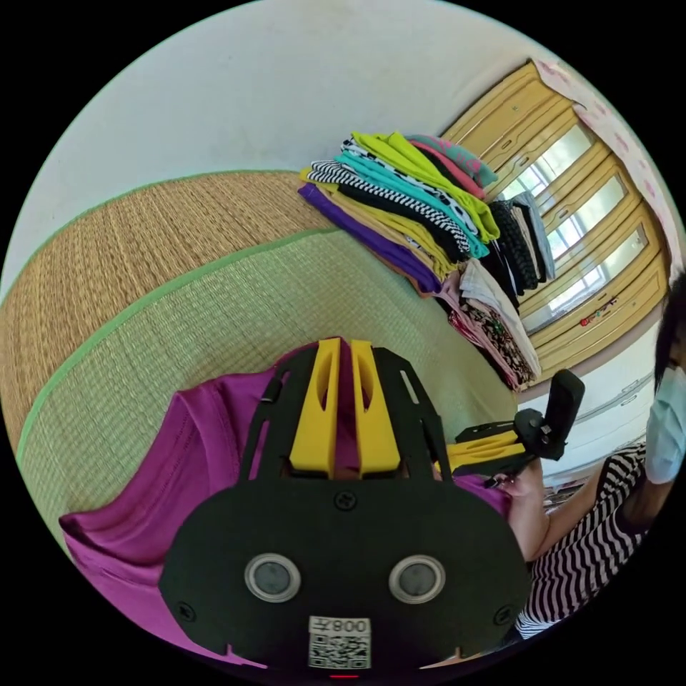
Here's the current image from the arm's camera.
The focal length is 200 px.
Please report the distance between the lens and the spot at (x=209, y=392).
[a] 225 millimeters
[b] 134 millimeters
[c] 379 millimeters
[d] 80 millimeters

b

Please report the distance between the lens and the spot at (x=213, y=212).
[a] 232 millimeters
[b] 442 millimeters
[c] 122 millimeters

a

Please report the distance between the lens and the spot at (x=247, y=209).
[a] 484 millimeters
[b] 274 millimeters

b

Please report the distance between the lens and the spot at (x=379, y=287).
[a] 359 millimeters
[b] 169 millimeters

a

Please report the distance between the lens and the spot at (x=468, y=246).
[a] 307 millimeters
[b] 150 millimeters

a

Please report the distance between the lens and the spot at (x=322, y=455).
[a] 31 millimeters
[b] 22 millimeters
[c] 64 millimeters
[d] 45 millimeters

c

